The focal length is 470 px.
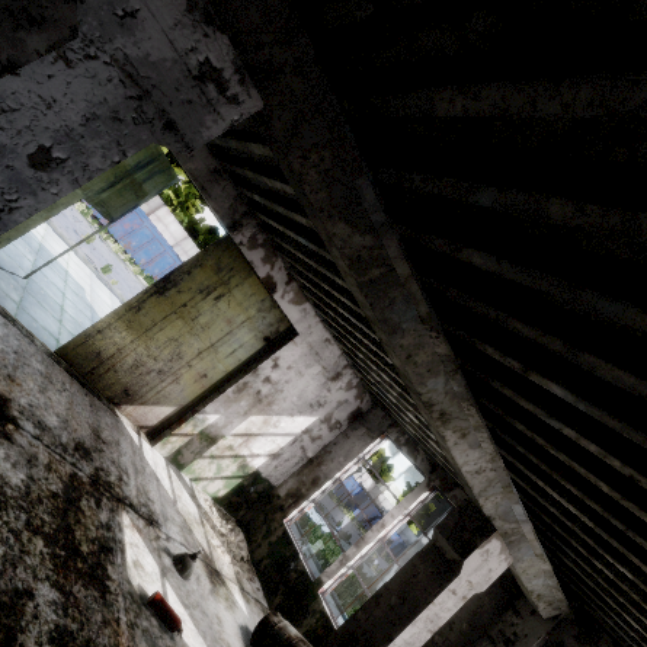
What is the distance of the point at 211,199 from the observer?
346 inches

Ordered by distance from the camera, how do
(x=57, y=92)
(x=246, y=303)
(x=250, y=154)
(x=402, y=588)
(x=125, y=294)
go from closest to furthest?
(x=57, y=92), (x=402, y=588), (x=250, y=154), (x=246, y=303), (x=125, y=294)

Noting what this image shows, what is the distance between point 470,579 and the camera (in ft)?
18.4

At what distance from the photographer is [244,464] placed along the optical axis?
452 inches

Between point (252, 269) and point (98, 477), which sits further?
point (252, 269)

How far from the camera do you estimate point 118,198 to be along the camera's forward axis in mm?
9827

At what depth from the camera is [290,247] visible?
826 cm

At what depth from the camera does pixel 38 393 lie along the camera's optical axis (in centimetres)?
748

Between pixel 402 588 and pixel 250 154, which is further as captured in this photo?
pixel 250 154

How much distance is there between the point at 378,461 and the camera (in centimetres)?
5792

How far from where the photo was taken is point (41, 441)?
6.67m

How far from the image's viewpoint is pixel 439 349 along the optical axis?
3961 millimetres

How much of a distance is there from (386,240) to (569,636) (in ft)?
24.3

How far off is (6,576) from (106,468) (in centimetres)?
321

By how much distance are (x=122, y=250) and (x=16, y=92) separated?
25730 mm

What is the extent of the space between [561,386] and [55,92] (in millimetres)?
3375

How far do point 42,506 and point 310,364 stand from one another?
20.6 ft

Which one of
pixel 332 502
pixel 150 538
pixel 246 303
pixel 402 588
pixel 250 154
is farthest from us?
pixel 332 502

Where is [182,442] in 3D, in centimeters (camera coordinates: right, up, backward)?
(-303, -256, -1053)

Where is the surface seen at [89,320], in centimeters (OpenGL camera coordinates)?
(-618, 12, -1282)

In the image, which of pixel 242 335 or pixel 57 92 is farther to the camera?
pixel 242 335

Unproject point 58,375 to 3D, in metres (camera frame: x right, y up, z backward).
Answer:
(-4.61, -0.89, -8.55)

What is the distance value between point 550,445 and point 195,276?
744 centimetres
